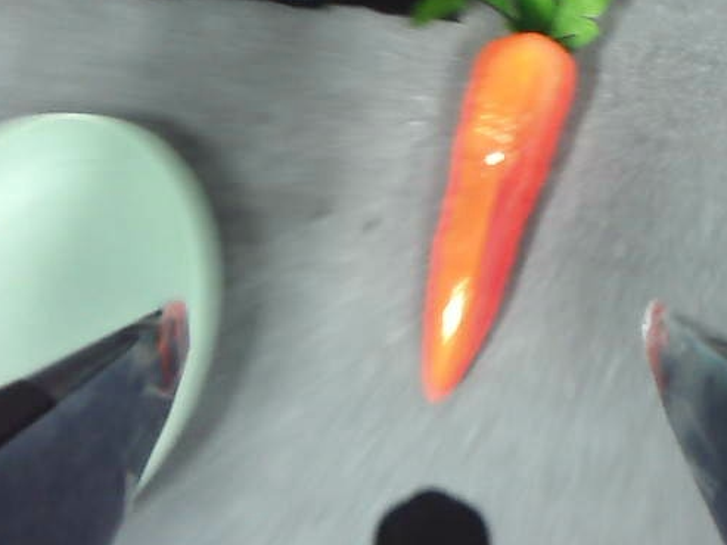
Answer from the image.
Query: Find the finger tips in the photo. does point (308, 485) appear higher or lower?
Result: Point (308, 485) is lower in the photo.
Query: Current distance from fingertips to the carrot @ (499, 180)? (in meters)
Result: That's about 0.116 m.
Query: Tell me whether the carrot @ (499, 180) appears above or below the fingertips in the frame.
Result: In the frame, the carrot @ (499, 180) is above the fingertips.
